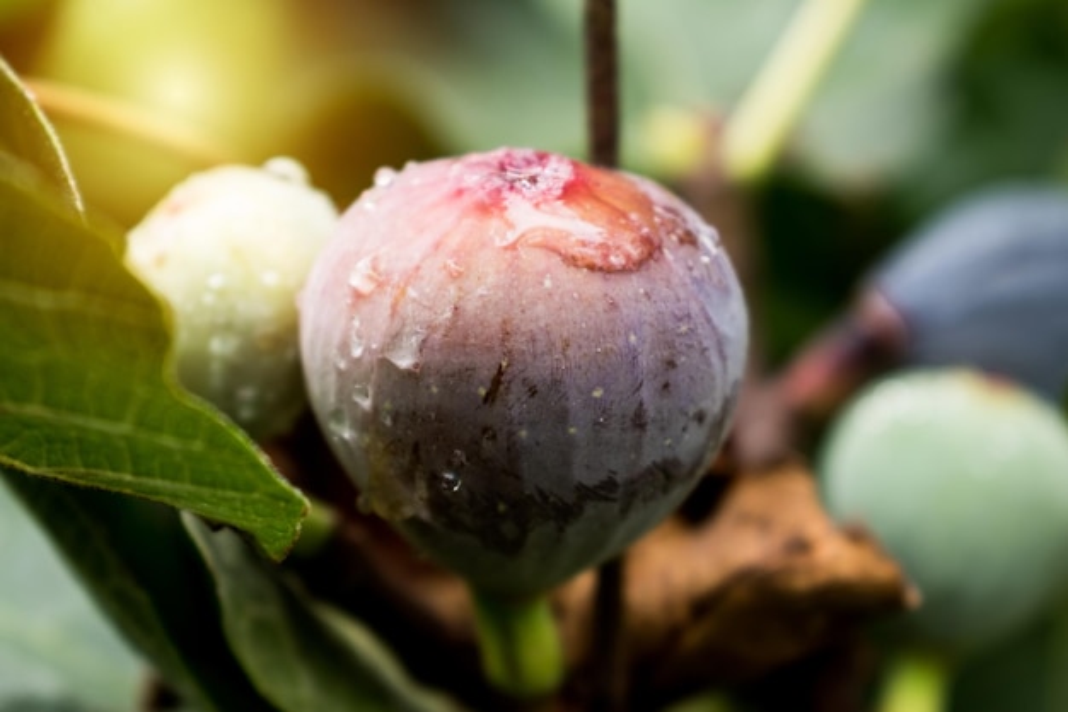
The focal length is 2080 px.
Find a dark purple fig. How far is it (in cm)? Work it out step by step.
Position in the image: (522, 357)
Endpoints: (314, 268), (717, 446)
Size in pixels = √((717 − 314)² + (446 − 268)²) = 441 px
True size ≈ 4.4 cm
Depth = focal length × true size / size in pixels = 2080 × 4.4 / 441 = 20.8 cm
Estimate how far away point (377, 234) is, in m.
0.210
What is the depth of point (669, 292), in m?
0.208
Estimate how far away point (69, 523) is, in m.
0.241
